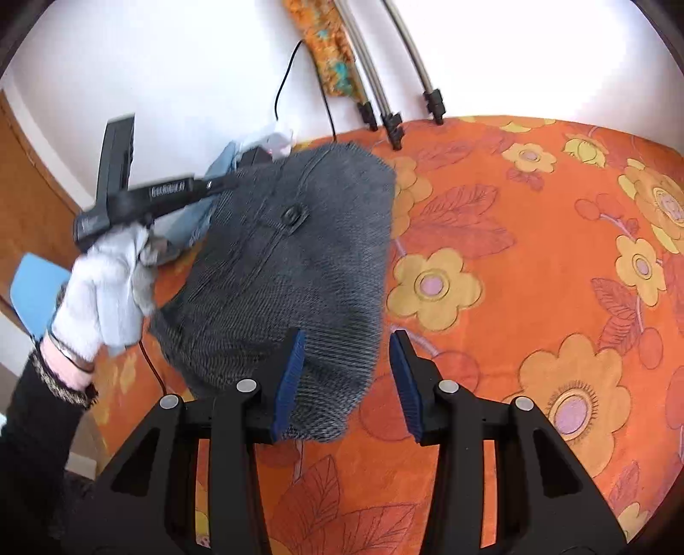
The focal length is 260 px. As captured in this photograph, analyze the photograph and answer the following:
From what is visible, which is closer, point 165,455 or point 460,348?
point 165,455

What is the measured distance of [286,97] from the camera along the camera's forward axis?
37.4cm

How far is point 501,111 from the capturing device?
0.932 feet

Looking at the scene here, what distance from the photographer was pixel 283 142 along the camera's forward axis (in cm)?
39.1

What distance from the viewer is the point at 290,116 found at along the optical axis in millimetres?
408

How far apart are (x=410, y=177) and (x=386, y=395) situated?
22.3cm

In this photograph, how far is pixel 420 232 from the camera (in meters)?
0.22

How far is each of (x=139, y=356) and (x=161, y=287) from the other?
12.8cm

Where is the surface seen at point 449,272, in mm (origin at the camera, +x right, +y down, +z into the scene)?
(80, 1, 190)

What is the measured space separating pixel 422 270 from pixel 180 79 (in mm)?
577

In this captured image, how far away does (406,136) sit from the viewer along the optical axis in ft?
1.08

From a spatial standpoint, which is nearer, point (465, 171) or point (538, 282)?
point (538, 282)

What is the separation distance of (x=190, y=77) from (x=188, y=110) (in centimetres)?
8.8

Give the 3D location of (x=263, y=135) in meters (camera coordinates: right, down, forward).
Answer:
(-0.135, -0.225, 0.383)

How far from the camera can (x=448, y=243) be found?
0.20 metres

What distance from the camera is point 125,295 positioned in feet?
0.58

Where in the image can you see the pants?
(290, 273)

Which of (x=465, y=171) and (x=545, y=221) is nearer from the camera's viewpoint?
(x=545, y=221)
